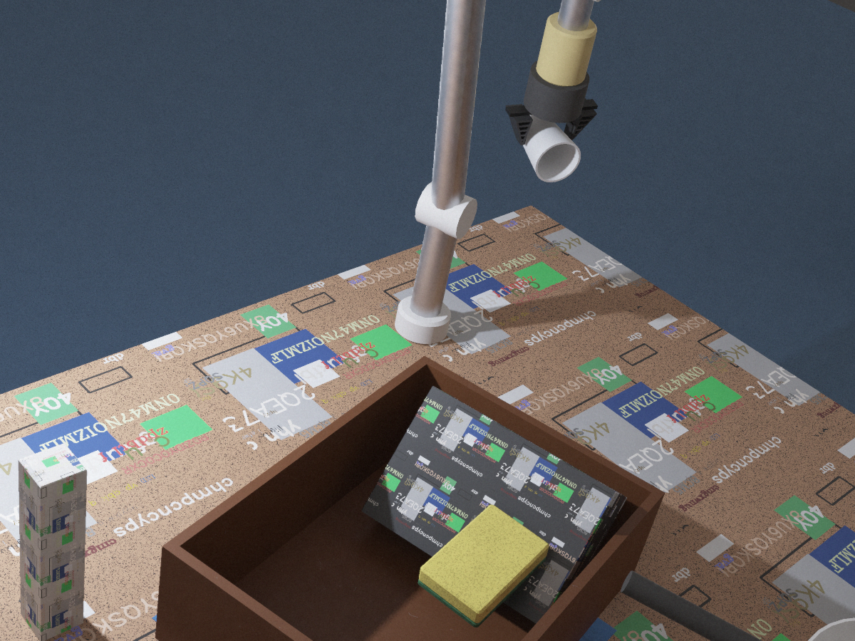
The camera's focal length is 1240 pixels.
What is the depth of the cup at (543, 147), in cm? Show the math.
Actual size ~ 8.5 cm
Endpoints: (528, 131), (570, 174)
Apparent size = sqrt((570 - 528)**2 + (174 - 131)**2) = 60 px
Depth = focal length * actual size / apparent size = 1240 * 8.5 / 60 = 175.7 cm
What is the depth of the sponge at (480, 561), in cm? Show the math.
Actual size ~ 7.5 cm
Endpoints: (455, 536), (512, 593)
Apparent size = sqrt((512 - 455)**2 + (593 - 536)**2) = 81 px
Depth = focal length * actual size / apparent size = 1240 * 7.5 / 81 = 114.8 cm
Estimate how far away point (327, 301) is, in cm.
162.2
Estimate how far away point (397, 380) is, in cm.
131.4
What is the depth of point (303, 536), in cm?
126.8
